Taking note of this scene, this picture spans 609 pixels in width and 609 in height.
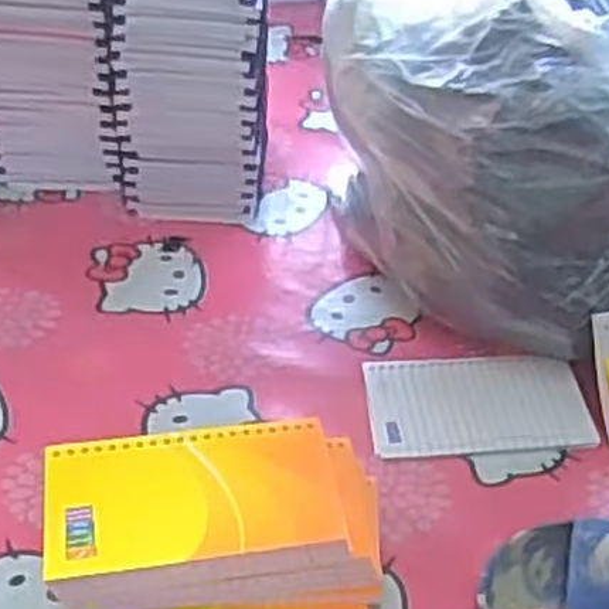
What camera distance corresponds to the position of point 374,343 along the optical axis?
0.64 m

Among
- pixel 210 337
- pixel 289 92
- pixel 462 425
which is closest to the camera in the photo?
pixel 462 425

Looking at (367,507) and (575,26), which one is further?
(575,26)

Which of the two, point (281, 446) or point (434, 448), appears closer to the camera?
point (281, 446)

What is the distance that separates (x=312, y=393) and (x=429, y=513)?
0.11m

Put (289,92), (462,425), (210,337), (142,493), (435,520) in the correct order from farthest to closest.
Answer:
(289,92), (210,337), (462,425), (435,520), (142,493)

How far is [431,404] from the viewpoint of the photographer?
0.59 metres

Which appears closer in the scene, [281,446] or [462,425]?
[281,446]

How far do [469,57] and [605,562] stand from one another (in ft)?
0.97

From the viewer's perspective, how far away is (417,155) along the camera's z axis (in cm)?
59.1

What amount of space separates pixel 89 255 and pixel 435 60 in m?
0.27

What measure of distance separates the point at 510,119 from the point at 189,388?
242 mm

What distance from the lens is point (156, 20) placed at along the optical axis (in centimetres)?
67.3

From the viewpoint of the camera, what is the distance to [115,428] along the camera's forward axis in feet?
1.91

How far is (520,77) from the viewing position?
21.82 inches

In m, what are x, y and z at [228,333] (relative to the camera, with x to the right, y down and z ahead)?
(-0.047, 0.019, 0.647)

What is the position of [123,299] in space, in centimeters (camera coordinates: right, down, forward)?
(-11.5, -0.1, 67.1)

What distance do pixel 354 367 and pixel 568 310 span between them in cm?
13.6

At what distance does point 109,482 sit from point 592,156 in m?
0.30

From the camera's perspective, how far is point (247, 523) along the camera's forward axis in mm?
450

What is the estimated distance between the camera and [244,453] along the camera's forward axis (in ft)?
1.58

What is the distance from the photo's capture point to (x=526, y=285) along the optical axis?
0.57m

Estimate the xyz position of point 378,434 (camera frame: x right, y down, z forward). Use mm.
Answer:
(43, 75, 572)
